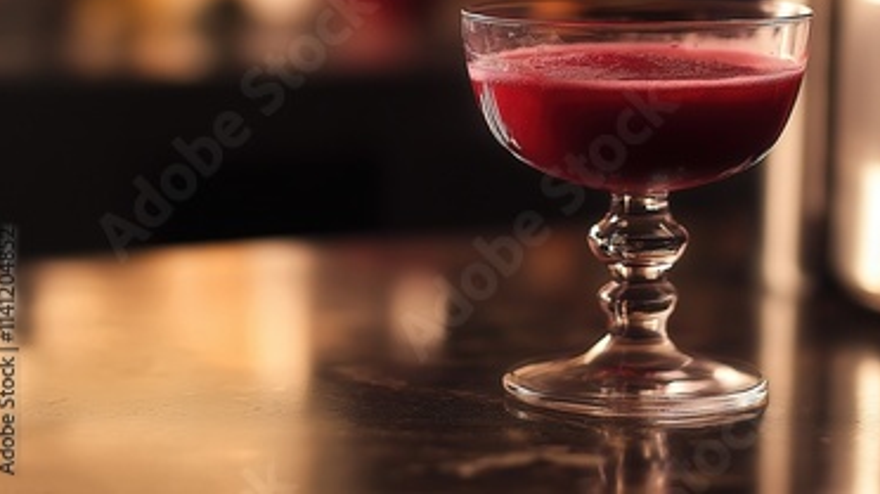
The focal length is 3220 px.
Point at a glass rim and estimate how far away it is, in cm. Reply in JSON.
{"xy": [635, 10], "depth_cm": 95.8}
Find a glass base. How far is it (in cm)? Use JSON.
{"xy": [639, 384], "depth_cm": 88.3}
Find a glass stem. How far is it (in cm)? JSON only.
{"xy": [639, 265], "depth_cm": 89.4}
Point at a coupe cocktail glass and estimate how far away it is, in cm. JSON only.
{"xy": [637, 150], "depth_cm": 87.6}
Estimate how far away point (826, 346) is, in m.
0.966
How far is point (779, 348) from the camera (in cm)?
96.4
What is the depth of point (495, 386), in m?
0.899
